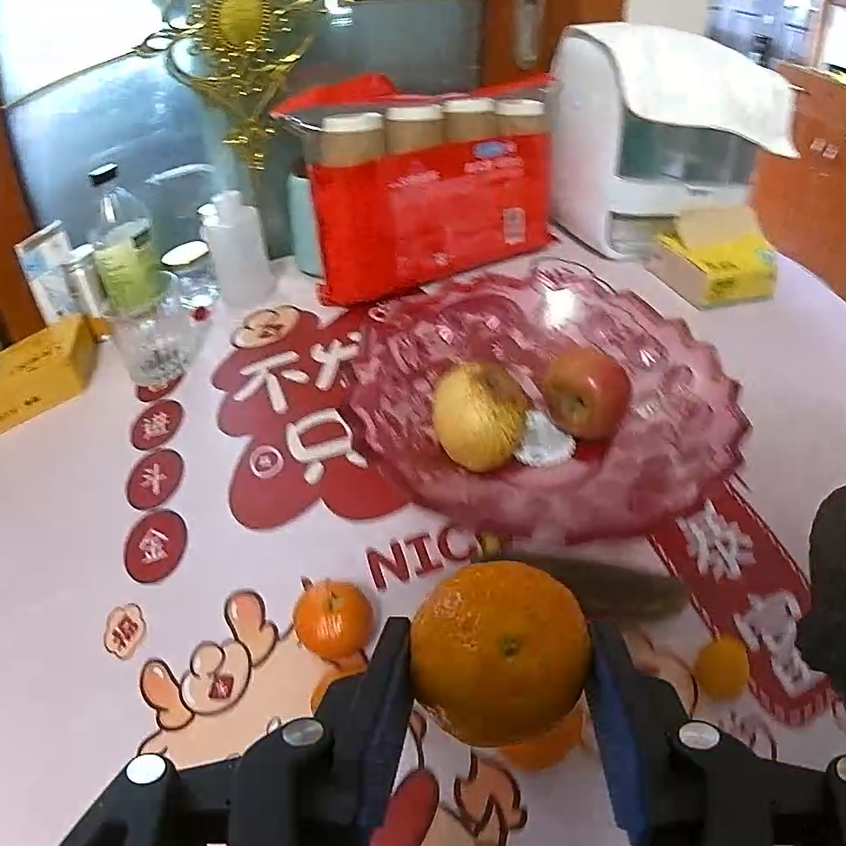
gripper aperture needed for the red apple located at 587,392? 6.4cm
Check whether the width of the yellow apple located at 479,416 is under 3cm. no
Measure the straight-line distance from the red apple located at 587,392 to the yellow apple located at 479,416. 7.9cm
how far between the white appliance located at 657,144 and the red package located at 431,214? 26.9cm
